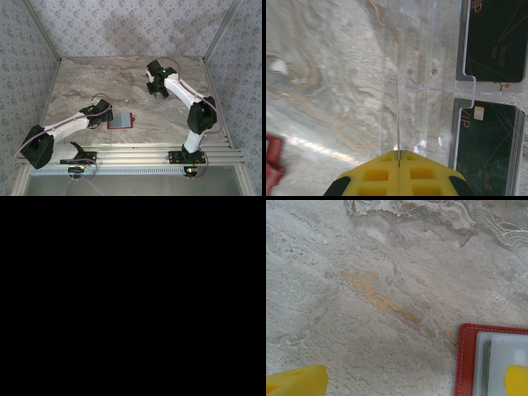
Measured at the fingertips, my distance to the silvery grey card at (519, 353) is 9.2 cm.
